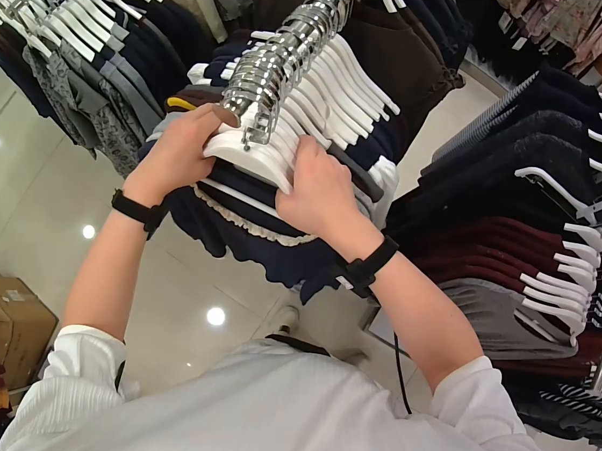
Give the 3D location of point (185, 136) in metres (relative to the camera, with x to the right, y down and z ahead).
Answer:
(-0.141, -0.111, 0.382)

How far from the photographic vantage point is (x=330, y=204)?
1.288 ft

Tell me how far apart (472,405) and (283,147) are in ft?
1.200

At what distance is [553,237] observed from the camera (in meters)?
0.490

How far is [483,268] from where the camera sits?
20.09 inches

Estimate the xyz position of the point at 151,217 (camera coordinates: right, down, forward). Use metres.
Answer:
(-0.184, -0.010, 0.380)

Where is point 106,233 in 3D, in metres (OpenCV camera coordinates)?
(-0.229, 0.011, 0.343)

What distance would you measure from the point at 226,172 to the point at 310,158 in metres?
0.133

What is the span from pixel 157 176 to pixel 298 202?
0.177m

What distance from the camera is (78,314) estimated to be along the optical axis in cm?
31.2

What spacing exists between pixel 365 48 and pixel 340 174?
26.6 centimetres

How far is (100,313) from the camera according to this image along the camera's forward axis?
0.317 metres

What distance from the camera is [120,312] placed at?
344 millimetres

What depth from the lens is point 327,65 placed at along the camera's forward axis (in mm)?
460

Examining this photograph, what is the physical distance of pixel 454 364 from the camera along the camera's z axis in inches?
13.43

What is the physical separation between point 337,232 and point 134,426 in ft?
0.967

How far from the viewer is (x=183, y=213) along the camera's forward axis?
2.025 ft
